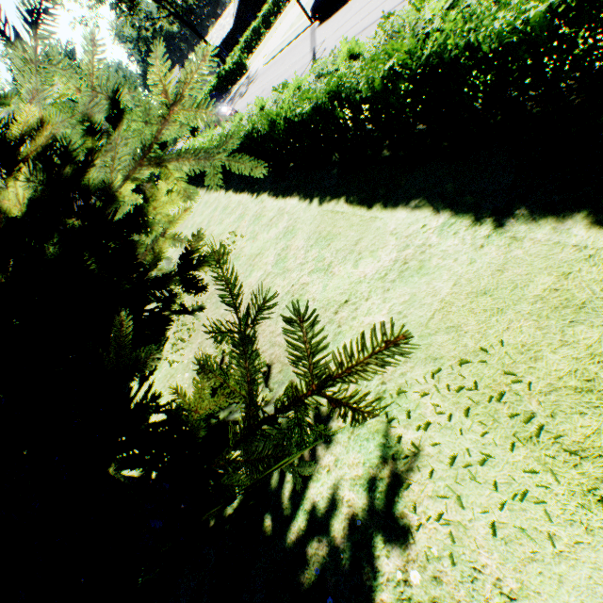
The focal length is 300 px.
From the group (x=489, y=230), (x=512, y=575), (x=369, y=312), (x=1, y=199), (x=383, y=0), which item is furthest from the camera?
(x=383, y=0)

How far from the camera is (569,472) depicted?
2246 millimetres

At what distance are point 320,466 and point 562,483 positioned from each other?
7.69 feet

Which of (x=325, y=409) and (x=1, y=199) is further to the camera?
(x=325, y=409)

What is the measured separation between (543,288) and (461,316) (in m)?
0.78

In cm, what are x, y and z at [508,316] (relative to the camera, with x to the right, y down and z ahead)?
(211, 15, 307)

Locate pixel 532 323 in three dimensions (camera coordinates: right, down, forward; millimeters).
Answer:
(2215, 212, 2887)

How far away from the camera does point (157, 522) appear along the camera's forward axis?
4.52 m

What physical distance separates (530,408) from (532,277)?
4.37 ft

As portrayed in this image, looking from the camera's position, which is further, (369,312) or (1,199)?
(369,312)

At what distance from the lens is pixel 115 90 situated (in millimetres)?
2789

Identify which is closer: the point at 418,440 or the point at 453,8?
the point at 418,440

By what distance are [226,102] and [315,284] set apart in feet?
139

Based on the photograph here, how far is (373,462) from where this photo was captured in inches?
129

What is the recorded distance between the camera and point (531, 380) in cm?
268

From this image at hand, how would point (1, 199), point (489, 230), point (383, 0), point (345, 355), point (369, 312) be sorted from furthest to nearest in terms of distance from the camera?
point (383, 0) > point (369, 312) > point (489, 230) > point (1, 199) > point (345, 355)

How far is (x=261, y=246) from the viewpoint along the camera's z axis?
8273 mm

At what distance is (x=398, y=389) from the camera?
3441 mm

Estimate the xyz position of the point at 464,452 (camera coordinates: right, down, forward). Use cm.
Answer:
(149, 138, 275)

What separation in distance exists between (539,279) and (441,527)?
251cm

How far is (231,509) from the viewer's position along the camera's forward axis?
4.36 meters

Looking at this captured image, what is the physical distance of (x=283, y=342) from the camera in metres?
5.46

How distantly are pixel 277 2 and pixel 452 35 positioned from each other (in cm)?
6452
